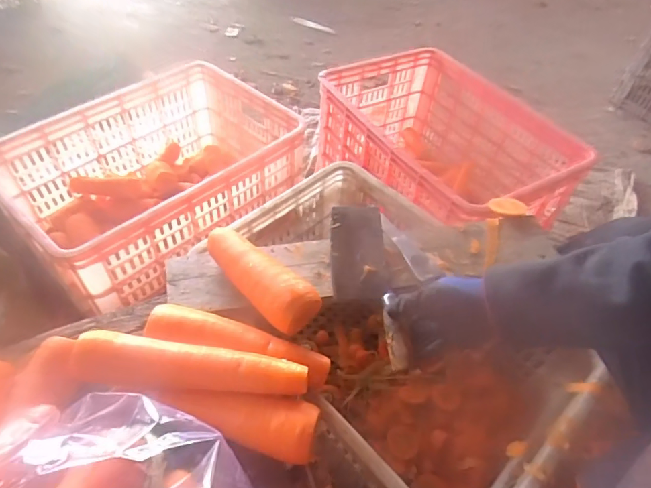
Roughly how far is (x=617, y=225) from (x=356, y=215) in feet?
1.070

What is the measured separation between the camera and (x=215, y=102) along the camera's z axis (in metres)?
1.071

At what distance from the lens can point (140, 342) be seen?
48.0cm

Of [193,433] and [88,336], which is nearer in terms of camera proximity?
[193,433]

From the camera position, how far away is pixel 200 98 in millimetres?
1060

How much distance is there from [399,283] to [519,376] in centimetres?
32.2

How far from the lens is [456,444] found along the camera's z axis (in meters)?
0.731

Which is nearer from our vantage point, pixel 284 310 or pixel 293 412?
pixel 293 412

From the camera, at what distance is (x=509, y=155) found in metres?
1.056

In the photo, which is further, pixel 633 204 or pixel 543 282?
pixel 633 204

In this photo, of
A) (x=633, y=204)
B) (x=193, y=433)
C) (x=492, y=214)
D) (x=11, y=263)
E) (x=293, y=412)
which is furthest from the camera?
(x=633, y=204)

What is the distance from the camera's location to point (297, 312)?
0.524 meters

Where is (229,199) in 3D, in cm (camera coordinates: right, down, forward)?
(-18.0, -8.3, 83.7)

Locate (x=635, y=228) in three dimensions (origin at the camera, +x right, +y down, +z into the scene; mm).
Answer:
(367, -18, 538)

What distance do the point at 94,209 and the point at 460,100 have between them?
2.834ft

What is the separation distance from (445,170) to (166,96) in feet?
2.244

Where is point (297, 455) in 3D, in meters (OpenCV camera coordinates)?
(-0.027, 0.207, 0.446)

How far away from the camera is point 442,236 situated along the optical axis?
670mm

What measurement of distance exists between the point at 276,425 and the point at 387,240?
1.029ft

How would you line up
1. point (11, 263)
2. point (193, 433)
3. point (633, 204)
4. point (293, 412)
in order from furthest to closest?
point (633, 204) > point (11, 263) > point (293, 412) > point (193, 433)

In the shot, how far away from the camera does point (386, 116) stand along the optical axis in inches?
47.32

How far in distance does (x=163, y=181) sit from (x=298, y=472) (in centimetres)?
70.8

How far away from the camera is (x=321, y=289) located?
0.603m
